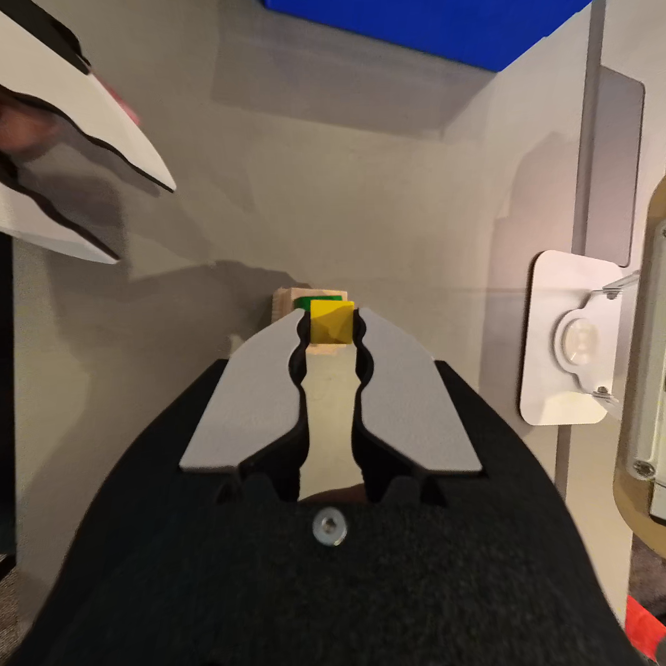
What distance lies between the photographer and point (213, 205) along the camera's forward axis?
24.5cm

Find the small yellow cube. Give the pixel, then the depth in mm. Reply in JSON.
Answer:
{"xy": [331, 322], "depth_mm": 129}

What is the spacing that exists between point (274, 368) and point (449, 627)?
0.07m

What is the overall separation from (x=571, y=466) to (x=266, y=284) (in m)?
0.48

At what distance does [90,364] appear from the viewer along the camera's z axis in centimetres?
22.5

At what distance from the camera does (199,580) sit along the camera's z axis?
4.3 cm

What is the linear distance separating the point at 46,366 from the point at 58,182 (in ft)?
0.46

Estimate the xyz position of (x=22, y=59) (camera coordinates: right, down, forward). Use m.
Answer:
(-0.138, -0.121, 0.124)

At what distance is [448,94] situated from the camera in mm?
306

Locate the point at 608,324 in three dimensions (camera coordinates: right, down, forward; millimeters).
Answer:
(385, -12, 390)

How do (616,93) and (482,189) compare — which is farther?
(616,93)

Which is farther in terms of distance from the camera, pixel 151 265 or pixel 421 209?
pixel 421 209

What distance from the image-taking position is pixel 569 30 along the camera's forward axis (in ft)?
1.15

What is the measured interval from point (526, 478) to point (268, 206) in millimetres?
267

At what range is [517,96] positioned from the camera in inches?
13.09

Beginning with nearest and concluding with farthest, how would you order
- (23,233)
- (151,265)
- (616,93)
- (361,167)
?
(23,233), (151,265), (361,167), (616,93)

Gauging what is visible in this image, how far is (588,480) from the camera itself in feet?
1.33

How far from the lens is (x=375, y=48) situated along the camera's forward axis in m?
0.28
